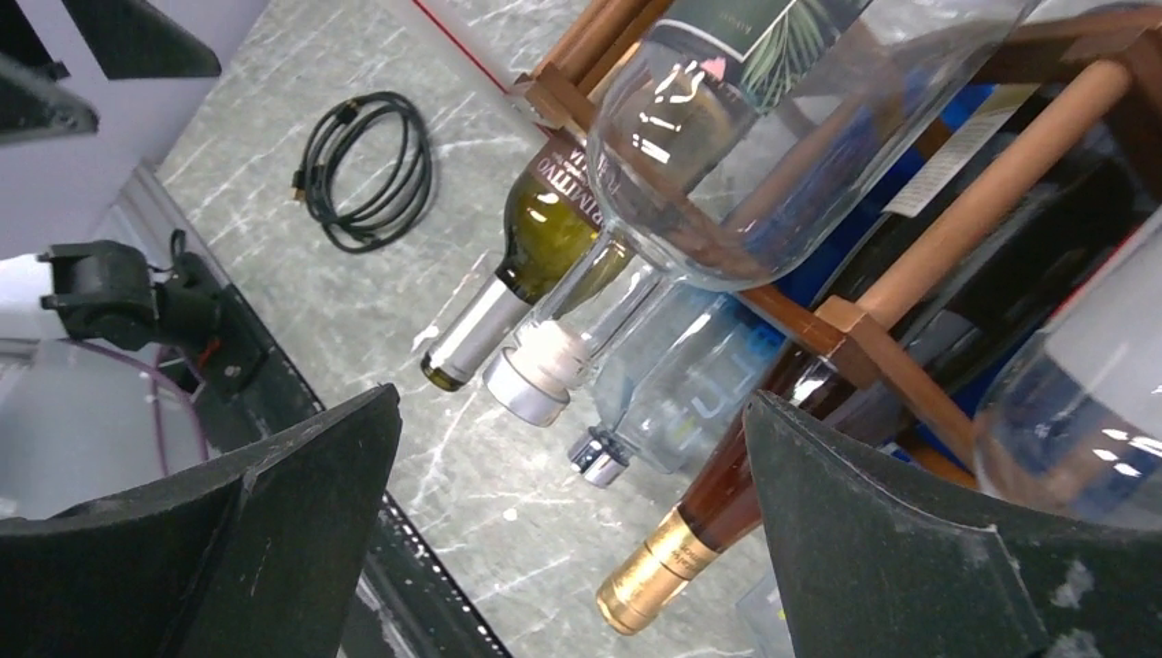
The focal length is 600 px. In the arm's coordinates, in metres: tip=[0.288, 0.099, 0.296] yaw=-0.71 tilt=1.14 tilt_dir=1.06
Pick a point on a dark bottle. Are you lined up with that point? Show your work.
Dark bottle: pixel (1070, 220)
Spot straight below the gripper: (751, 443)
Error right in the picture ≈ 0.145 m
Error up in the picture ≈ 0.071 m
Picture right, in the arm's axes = (cos(yaw), sin(yaw)) = (cos(-0.71), sin(-0.71)) = (0.758, -0.652)
Picture up, in the arm's axes = (-sin(yaw), cos(yaw)) = (0.652, 0.758)
Move = error right × picture right + error up × picture up = 0.145 × (0.758, -0.652) + 0.071 × (0.652, 0.758) = (0.156, -0.041) m
New position = tip + move = (0.288, 0.099) + (0.156, -0.041) = (0.444, 0.058) m
Distance to move = √(0.156² + (-0.041)²) = 0.161 m
Lined up (within 0.02 m)? 0.161 ≥ 0.02, so no
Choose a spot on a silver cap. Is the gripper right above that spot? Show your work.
Silver cap: pixel (599, 458)
Spot straight below the gripper: (751, 443)
Error right in the picture ≈ -0.077 m
Error up in the picture ≈ -0.011 m
Picture right, in the arm's axes = (cos(yaw), sin(yaw)) = (cos(-0.71), sin(-0.71)) = (0.758, -0.652)
Picture up, in the arm's axes = (-sin(yaw), cos(yaw)) = (0.652, 0.758)
Move = error right × picture right + error up × picture up = -0.077 × (0.758, -0.652) + (-0.011) × (0.652, 0.758) = (-0.066, 0.042) m
New position = tip + move = (0.288, 0.099) + (-0.066, 0.042) = (0.222, 0.141) m
Distance to move = √((-0.066)² + 0.042²) = 0.078 m
Lined up (within 0.02 m)? 0.078 ≥ 0.02, so no
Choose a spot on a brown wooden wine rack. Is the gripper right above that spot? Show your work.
Brown wooden wine rack: pixel (1095, 54)
Spot straight below the gripper: (751, 443)
Error right in the picture ≈ 0.138 m
Error up in the picture ≈ 0.097 m
Picture right, in the arm's axes = (cos(yaw), sin(yaw)) = (cos(-0.71), sin(-0.71)) = (0.758, -0.652)
Picture up, in the arm's axes = (-sin(yaw), cos(yaw)) = (0.652, 0.758)
Move = error right × picture right + error up × picture up = 0.138 × (0.758, -0.652) + 0.097 × (0.652, 0.758) = (0.168, -0.016) m
New position = tip + move = (0.288, 0.099) + (0.168, -0.016) = (0.456, 0.083) m
Distance to move = √(0.168² + (-0.016)²) = 0.169 m
Lined up (within 0.02 m)? 0.169 ≥ 0.02, so no
